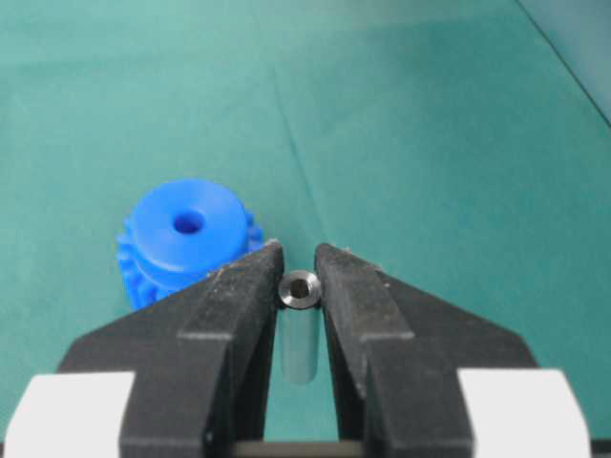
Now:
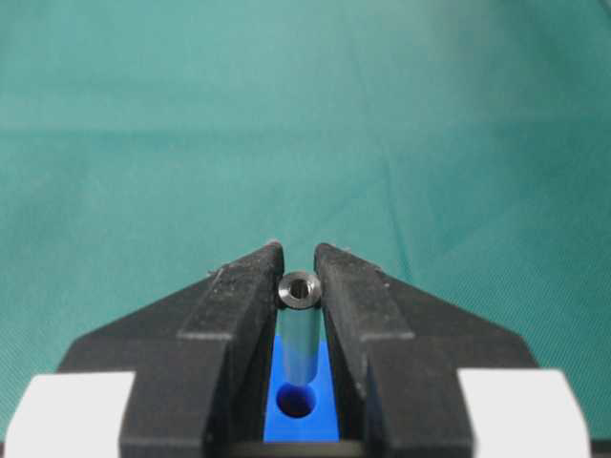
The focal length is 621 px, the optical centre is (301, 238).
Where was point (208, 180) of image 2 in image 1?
[117, 94]
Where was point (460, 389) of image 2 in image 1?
on the gripper
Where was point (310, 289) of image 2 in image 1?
moved
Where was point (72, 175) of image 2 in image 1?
out of view
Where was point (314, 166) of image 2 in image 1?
[210, 76]
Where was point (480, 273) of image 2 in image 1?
[356, 143]
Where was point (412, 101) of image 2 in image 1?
[295, 19]
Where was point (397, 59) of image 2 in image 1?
out of view
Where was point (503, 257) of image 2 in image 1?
[375, 129]
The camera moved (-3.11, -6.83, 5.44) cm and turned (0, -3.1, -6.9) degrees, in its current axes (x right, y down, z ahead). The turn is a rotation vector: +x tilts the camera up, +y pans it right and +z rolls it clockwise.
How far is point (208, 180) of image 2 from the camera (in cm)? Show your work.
In image 1: (117, 94)
Lens distortion: small
With the camera's turn undone = (117, 94) rotated by (0, 3.1, 6.9) degrees = (171, 77)
Parallax in y = 77 − 180 = -103 px
Pixels from centre = 77 − 238 = -161 px
Depth = (focal length × move down − pixels from centre × move ahead) / parallax = (621 × (-6.83) − (-161) × 5.44) / (-103) = (-4241.43 − (-875.84)) / (-103) = -3365.59 / (-103) = 32.7 cm
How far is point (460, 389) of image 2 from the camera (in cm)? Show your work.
In image 1: it moves with the camera, so can't triangulate
Depth by eye ≈ 7.8 cm
